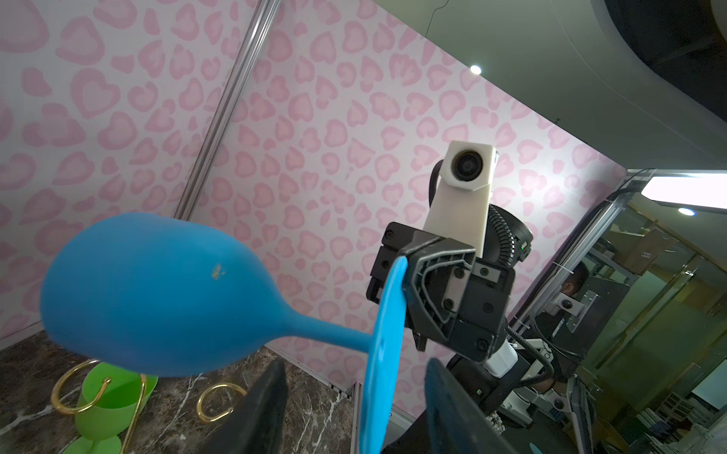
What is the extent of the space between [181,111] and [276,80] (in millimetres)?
251

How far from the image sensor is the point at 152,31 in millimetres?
458

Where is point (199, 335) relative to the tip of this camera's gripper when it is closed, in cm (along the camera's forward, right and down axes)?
(2.7, -7.3, -0.3)

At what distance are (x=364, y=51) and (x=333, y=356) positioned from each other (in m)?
0.872

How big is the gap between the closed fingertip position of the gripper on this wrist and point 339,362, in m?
0.852

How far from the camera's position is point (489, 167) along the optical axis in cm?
18.4

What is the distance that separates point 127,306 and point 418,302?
0.142m

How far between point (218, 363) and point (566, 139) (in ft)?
2.910

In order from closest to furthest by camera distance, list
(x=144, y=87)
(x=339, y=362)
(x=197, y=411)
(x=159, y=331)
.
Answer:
(x=159, y=331)
(x=144, y=87)
(x=197, y=411)
(x=339, y=362)

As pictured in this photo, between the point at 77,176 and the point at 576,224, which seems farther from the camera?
the point at 576,224

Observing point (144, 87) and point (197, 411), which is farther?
point (197, 411)

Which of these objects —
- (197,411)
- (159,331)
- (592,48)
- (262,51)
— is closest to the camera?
(159,331)

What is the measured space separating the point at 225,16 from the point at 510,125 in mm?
748

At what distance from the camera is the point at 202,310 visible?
121 millimetres

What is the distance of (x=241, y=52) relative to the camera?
66.3 cm

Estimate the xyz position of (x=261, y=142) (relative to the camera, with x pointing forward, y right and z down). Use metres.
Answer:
(0.741, -0.270, -0.230)

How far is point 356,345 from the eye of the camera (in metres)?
0.122

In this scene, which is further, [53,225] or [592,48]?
[592,48]

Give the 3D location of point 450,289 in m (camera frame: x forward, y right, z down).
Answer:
(0.179, 0.068, 0.041)

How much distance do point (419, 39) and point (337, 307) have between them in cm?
75.9

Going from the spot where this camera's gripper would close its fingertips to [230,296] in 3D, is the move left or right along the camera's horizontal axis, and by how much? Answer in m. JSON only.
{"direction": "left", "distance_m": 0.060}

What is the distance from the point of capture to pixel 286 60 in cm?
69.1

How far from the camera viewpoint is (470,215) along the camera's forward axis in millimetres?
195

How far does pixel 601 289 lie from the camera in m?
0.640

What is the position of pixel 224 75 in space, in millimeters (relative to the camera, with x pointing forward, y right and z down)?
(661, -336, -368)

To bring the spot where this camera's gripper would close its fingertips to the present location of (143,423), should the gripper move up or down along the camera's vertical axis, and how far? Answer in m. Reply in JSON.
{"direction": "down", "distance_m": 0.294}

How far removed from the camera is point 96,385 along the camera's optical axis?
0.363 meters
